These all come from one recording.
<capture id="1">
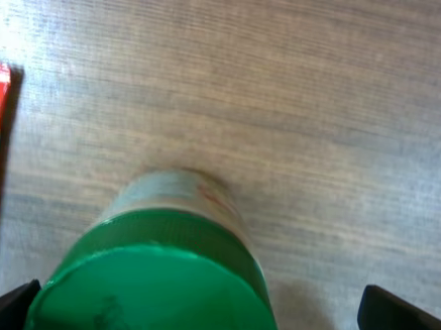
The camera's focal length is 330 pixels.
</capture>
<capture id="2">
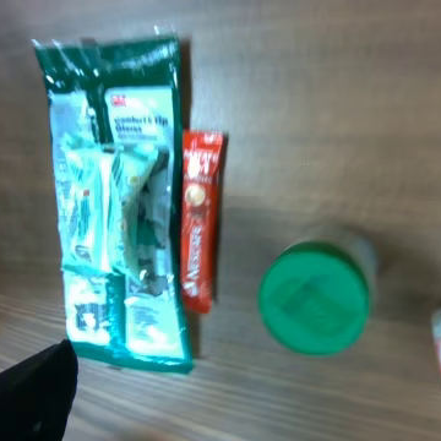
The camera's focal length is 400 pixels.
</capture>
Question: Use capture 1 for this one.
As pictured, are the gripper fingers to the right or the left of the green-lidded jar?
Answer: right

